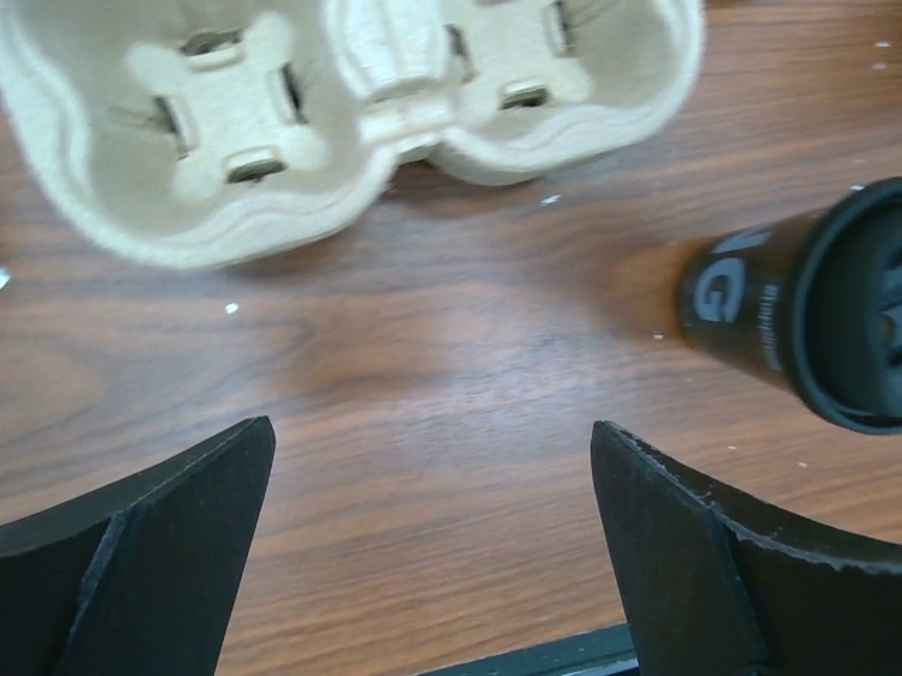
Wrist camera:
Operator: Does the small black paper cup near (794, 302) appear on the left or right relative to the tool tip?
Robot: Right.
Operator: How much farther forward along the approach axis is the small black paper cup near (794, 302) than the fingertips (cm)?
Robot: About 5.3 cm.
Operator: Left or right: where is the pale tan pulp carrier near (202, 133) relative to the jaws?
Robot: Left.
